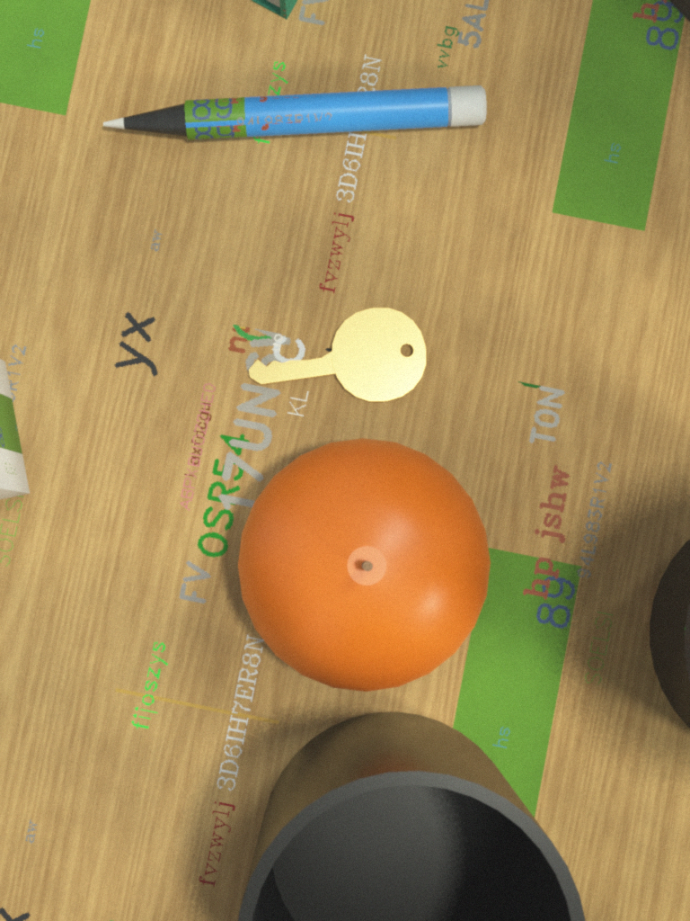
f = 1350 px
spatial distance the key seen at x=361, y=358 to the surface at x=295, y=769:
119 mm
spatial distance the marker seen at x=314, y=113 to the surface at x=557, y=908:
227 mm
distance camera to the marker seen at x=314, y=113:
393 mm
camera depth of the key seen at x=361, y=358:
397 mm
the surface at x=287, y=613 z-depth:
341 mm
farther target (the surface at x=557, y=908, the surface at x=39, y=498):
the surface at x=39, y=498
